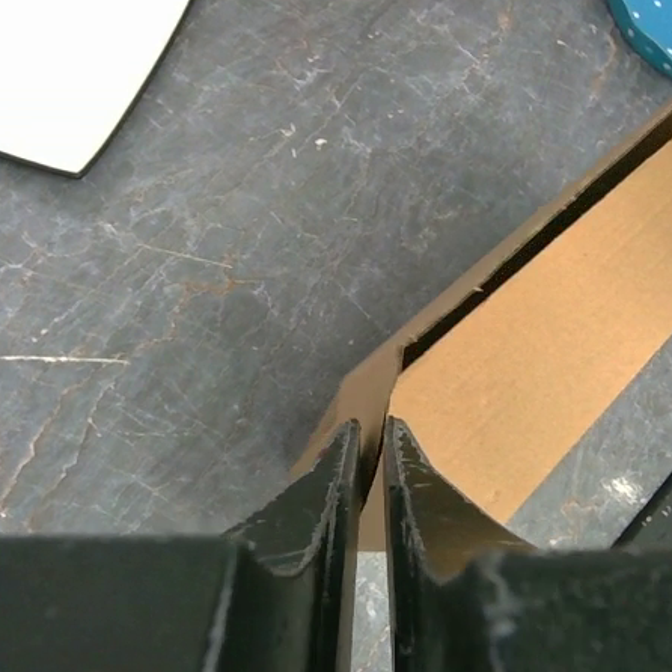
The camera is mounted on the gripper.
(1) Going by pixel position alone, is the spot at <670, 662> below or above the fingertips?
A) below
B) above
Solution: A) below
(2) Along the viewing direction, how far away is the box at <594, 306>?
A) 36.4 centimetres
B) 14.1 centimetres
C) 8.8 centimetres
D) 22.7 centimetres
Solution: D) 22.7 centimetres
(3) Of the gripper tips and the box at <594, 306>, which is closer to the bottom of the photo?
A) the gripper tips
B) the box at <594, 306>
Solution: A) the gripper tips
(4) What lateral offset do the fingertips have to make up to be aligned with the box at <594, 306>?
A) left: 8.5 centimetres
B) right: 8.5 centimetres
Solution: B) right: 8.5 centimetres
